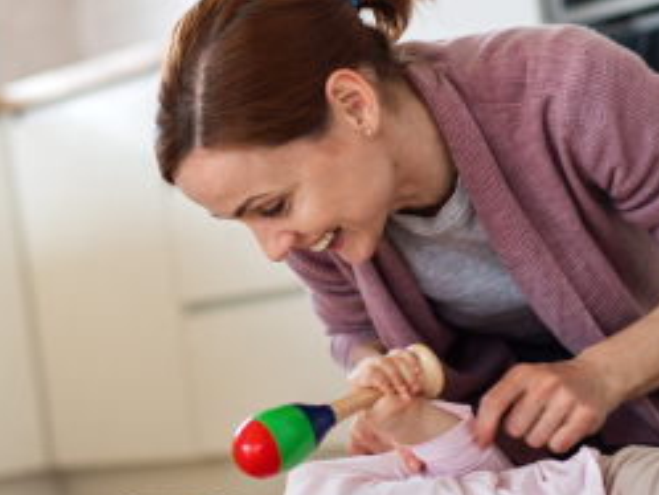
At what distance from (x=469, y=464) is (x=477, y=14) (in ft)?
4.07

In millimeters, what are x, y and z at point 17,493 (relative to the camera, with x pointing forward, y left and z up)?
(3304, 675, -531)

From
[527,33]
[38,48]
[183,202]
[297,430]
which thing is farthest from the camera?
[38,48]

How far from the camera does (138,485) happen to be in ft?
10.4

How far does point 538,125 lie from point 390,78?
5.8 inches

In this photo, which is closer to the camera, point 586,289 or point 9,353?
point 586,289

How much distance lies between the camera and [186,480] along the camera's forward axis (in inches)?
122

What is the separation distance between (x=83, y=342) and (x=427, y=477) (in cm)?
192

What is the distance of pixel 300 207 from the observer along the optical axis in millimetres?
1360

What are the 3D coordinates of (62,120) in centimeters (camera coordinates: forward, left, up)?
(317, 55, 26)

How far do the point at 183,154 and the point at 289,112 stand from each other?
0.10 m

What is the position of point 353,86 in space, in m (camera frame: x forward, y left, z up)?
(1.39, -0.02, 0.14)

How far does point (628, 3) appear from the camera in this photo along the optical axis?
2.36 metres

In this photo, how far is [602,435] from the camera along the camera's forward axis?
65.0 inches

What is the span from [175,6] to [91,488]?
1.19m

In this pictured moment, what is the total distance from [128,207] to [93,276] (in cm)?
19

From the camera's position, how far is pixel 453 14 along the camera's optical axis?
8.34 feet

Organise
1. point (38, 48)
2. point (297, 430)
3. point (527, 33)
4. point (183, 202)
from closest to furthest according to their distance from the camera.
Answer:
point (297, 430), point (527, 33), point (183, 202), point (38, 48)

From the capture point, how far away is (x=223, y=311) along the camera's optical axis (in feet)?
9.58

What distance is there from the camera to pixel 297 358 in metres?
2.76

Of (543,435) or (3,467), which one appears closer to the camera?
(543,435)

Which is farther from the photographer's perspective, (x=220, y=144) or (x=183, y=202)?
(x=183, y=202)

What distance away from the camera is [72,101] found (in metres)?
3.15
